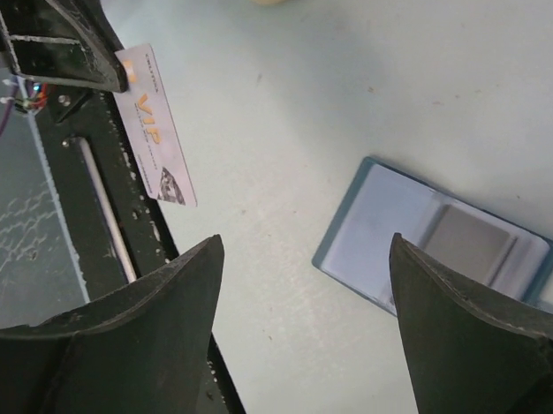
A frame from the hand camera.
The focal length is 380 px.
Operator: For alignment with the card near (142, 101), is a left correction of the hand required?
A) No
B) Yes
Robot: B) Yes
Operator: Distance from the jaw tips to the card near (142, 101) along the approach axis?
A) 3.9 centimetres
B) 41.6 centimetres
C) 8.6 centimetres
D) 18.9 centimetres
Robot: C) 8.6 centimetres
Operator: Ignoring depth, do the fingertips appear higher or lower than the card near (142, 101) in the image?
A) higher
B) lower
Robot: B) lower
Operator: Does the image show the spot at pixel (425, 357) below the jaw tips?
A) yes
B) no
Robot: A) yes
